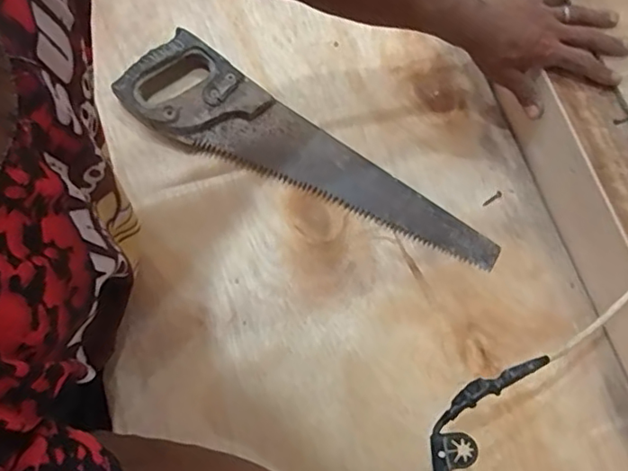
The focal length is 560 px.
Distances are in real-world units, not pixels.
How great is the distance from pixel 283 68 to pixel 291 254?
22.7cm

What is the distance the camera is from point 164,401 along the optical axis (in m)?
0.560

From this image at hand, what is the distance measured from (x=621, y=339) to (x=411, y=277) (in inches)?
8.55

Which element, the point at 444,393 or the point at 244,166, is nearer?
the point at 444,393

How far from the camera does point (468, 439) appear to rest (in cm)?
46.0

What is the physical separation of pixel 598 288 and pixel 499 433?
180mm

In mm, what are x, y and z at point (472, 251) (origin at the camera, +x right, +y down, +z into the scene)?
(172, 17, 603)

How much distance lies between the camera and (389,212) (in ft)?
2.003

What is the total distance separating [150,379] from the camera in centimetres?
56.5

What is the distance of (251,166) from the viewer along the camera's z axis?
62.3cm

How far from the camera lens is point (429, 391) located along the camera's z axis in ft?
1.837

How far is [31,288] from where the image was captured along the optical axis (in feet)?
0.867

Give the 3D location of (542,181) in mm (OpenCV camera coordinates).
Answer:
(252, -60, 611)

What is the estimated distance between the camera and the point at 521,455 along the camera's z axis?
1.799 ft

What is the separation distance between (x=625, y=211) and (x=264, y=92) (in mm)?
392

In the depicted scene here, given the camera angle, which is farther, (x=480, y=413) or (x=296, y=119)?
(x=296, y=119)

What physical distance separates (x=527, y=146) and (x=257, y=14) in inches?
14.04

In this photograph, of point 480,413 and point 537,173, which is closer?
point 480,413

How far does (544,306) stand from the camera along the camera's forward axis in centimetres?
59.2

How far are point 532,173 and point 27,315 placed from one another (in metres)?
0.535

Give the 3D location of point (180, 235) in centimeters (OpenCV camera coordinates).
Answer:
(-14.6, 0.0, 60.9)
